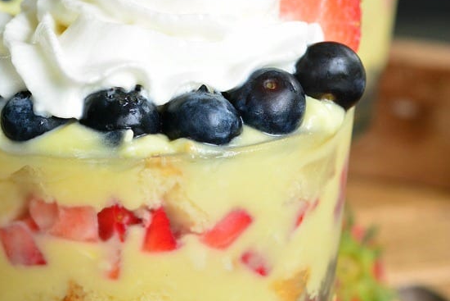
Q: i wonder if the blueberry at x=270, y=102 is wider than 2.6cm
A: No
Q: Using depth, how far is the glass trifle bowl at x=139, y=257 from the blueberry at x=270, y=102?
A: 4.1cm
